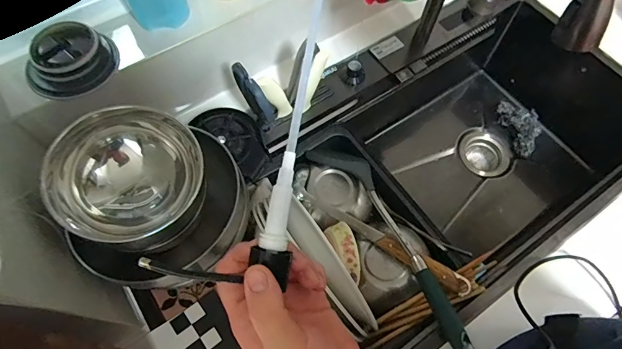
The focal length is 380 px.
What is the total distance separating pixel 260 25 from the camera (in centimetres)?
63.6

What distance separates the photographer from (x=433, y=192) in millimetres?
812

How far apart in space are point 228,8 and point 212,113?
0.532ft

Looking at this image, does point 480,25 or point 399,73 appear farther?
point 480,25

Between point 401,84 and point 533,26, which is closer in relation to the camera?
point 401,84

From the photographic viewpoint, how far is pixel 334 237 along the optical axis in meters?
0.548

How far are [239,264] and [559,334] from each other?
323 mm

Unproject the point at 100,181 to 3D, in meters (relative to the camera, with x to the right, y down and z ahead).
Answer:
(-0.216, 0.007, 0.392)

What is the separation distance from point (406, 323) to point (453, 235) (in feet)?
2.233

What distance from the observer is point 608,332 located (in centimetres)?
35.7

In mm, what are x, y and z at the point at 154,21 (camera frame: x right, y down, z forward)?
(-211, -206, 516)

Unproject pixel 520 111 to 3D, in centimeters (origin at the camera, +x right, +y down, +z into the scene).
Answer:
(46.5, -14.1, 85.0)

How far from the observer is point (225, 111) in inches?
23.55

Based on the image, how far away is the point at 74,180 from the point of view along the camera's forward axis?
37.6cm

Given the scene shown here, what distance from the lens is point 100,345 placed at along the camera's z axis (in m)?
0.328

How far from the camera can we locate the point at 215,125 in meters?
0.589

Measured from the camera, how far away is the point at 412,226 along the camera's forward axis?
61.9 cm

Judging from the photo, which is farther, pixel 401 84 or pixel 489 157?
pixel 489 157

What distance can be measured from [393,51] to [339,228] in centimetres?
35.4

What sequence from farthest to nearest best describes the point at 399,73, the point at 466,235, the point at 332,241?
1. the point at 466,235
2. the point at 399,73
3. the point at 332,241

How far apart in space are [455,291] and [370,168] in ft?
0.757

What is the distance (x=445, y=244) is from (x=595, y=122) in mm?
469

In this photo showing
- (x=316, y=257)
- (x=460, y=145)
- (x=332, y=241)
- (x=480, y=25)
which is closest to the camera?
(x=316, y=257)
